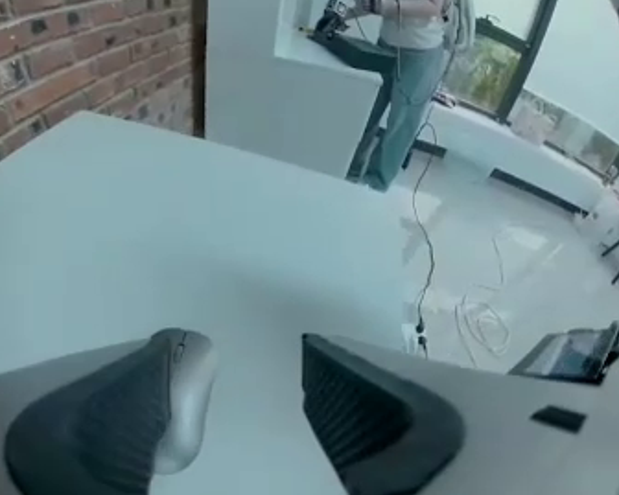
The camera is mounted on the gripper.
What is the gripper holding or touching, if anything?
The gripper doesn't appear to be holding anything between its fingers.
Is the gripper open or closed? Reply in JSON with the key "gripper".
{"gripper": "open"}
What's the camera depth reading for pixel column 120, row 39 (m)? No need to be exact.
around 0.43 metres
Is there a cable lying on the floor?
Yes, there is a cable on the floor.
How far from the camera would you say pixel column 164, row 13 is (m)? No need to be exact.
around 0.54 metres
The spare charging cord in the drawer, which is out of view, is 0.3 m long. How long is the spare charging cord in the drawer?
The spare charging cord is 0.3 m long.
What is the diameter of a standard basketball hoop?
About 46 cm (18 inches)
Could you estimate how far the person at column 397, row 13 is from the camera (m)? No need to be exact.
around 0.90 metres
